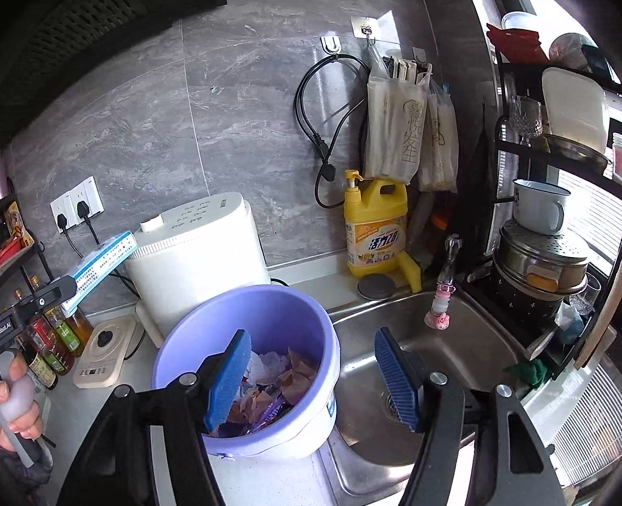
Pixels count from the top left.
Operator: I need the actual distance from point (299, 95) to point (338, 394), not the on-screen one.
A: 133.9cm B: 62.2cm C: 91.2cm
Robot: B
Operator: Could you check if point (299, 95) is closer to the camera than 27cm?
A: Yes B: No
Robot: B
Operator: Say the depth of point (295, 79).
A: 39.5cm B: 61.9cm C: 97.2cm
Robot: A
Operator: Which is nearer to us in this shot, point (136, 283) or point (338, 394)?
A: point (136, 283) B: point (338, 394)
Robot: A
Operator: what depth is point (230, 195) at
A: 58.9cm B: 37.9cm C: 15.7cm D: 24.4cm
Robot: B
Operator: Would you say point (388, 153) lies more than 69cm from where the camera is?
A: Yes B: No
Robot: B
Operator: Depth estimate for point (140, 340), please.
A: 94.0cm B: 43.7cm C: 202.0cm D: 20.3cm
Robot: B
